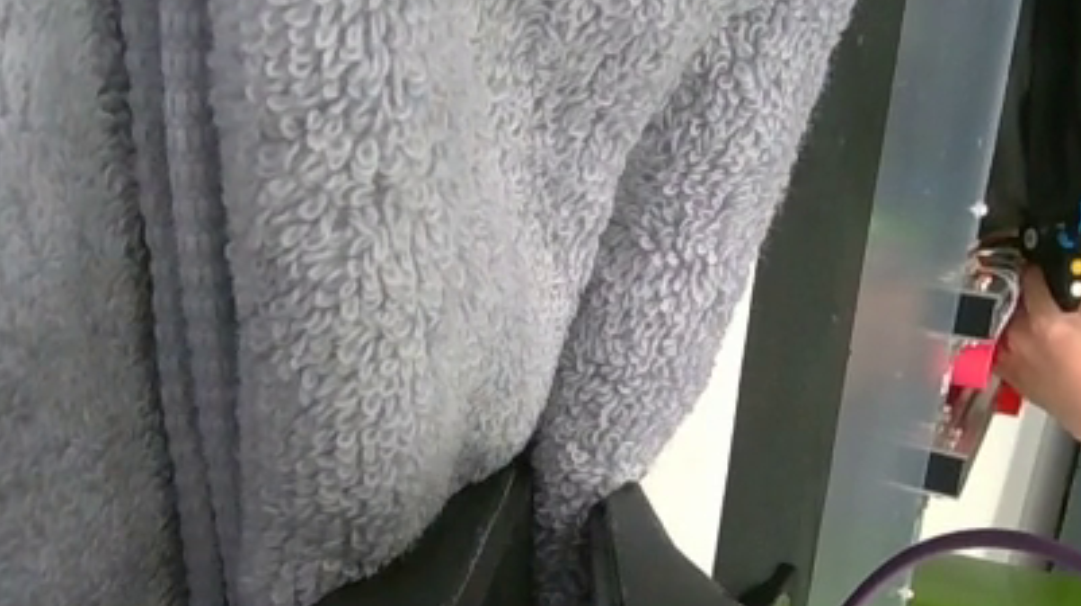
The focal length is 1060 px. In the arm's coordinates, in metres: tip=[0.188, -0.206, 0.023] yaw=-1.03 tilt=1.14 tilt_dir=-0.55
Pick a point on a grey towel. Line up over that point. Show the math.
Grey towel: at (411, 103)
Where the gripper would land: (461, 450)
Gap right in the image: about -0.036 m
Gap up in the image: about 0.060 m
Image right, in the arm's axes = (cos(yaw), sin(yaw)) = (cos(-1.03), sin(-1.03)) = (0.515, -0.857)
Image up, in the arm's axes = (-sin(yaw), cos(yaw)) = (0.857, 0.515)
Move = gap right * image right + gap up * image up = -0.036 * (0.515, -0.857) + 0.060 * (0.857, 0.515) = (0.033, 0.062) m
Goal = tip + move = (0.188, -0.206) + (0.033, 0.062) = (0.221, -0.144) m
Length of the move = sqrt(0.033^2 + 0.062^2) = 0.070 m
Lined up already (within 0.02 m)? 0.070 >= 0.02, so no
